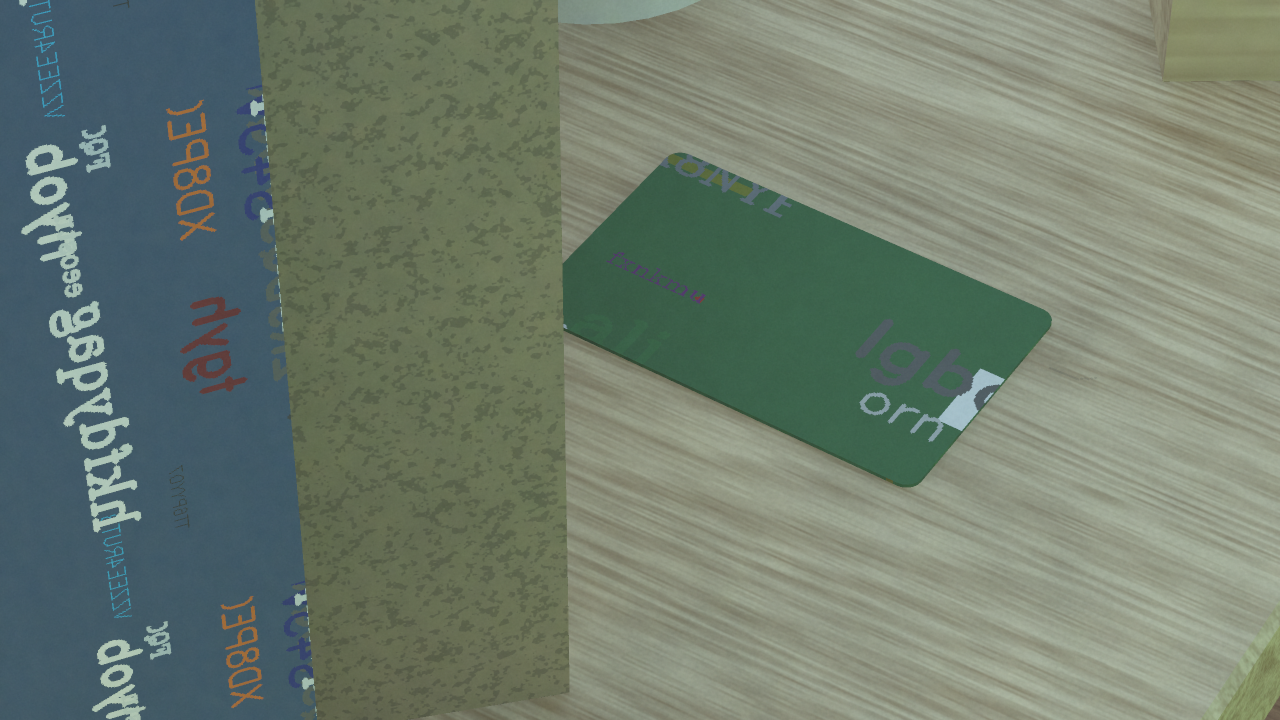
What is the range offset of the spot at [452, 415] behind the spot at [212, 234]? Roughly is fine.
15 cm
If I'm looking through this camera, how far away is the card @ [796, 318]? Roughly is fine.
75 cm
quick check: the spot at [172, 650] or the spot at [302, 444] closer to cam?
the spot at [172, 650]
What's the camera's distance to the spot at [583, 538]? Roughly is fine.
71 cm
